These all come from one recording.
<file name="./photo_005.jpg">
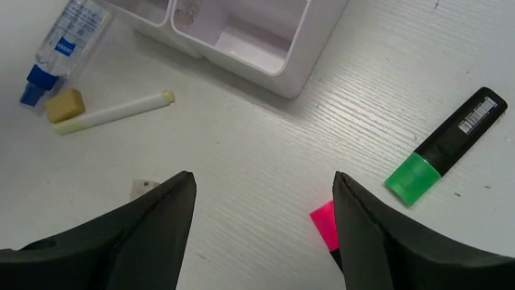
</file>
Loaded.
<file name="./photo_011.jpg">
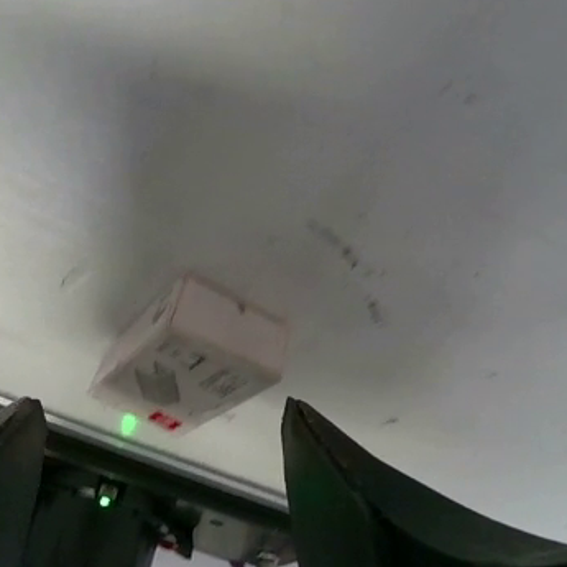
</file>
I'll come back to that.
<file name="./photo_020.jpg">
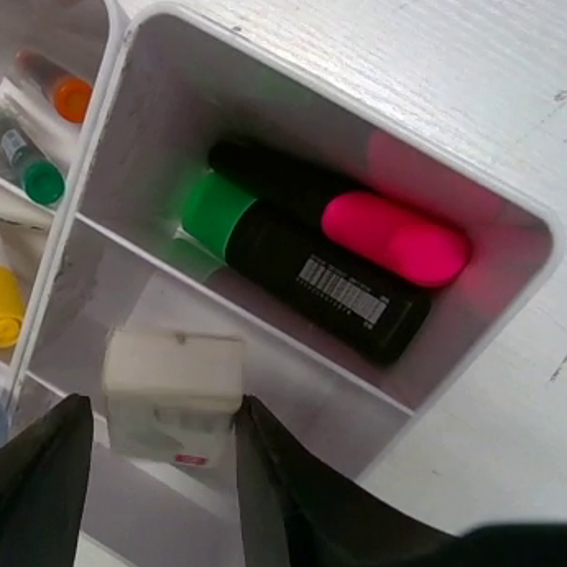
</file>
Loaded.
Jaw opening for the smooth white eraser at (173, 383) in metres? roughly 0.028 m
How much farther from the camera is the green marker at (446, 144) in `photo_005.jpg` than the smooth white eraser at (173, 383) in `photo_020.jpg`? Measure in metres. 0.137 m
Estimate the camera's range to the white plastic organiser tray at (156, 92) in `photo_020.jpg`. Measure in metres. roughly 0.153 m
